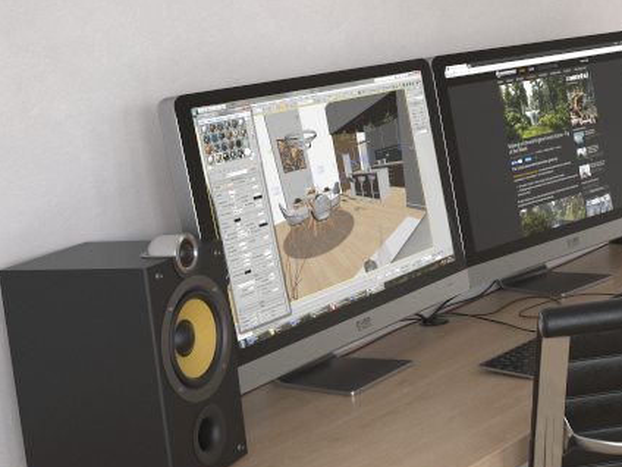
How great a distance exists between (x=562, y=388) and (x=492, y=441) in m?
0.23

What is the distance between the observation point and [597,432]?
1.74m

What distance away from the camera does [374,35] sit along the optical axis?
8.32 ft

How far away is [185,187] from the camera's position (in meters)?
1.97

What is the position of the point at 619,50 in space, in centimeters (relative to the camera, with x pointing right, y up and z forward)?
(71, 42, 294)

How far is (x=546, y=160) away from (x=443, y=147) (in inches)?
12.8

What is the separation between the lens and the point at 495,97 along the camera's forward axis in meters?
2.64

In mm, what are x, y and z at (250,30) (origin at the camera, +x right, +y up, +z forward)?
(-105, 355, 2286)

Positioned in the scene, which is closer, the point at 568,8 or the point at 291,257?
the point at 291,257

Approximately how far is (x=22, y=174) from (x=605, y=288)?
4.37 ft

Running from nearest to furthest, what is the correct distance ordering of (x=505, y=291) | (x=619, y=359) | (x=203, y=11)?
(x=619, y=359), (x=203, y=11), (x=505, y=291)

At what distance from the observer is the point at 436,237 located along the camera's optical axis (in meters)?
2.47

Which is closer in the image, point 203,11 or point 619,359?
point 619,359

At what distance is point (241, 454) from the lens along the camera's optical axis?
194cm

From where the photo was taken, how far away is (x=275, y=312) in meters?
2.09

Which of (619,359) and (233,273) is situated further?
(233,273)

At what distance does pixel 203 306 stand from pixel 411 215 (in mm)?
653

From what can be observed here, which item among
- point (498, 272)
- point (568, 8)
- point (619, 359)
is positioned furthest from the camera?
point (568, 8)

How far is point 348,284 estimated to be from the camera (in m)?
2.24

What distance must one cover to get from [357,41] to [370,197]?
354 mm

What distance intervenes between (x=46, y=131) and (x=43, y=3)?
7.4 inches

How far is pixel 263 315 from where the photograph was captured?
6.77ft

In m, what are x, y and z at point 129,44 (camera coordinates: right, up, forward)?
(-0.28, 0.30, 2.09)
